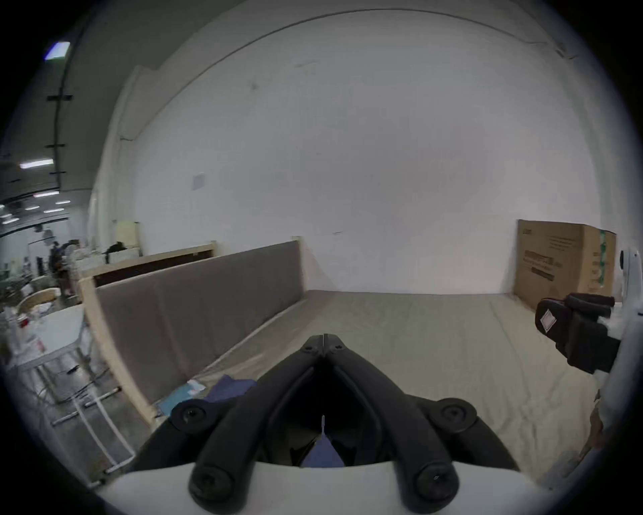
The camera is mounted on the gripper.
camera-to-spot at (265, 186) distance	1.318 meters
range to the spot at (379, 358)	0.561 meters
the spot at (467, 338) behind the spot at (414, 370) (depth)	0.090 meters
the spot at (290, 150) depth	1.200 meters
